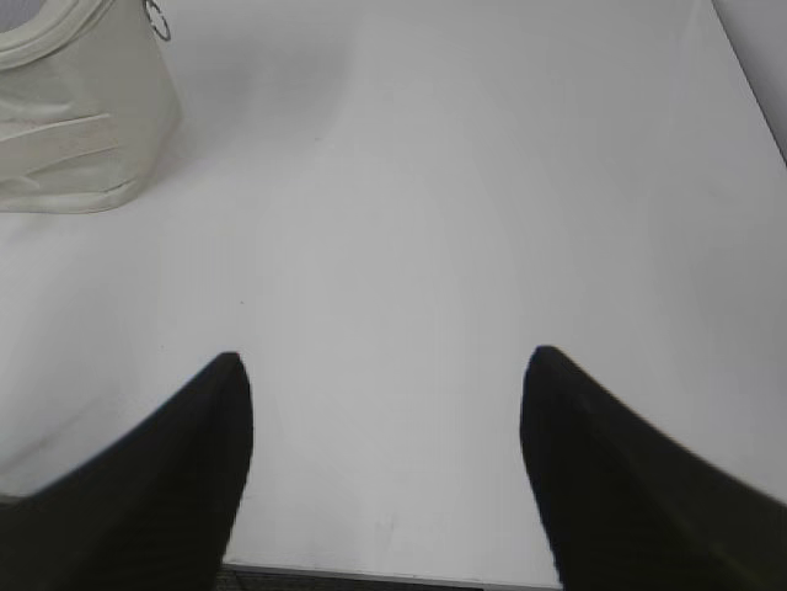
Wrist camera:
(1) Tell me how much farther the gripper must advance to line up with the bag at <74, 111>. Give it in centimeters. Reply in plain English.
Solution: Around 26.7 cm to go.
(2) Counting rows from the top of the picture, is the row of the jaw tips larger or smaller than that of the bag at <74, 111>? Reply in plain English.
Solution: The row number is larger for the jaw tips.
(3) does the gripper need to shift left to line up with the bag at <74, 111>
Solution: yes
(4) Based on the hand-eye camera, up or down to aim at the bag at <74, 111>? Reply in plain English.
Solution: Needs to go up.
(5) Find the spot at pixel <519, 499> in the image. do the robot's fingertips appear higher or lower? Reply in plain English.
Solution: The robot's fingertips are higher in the image.
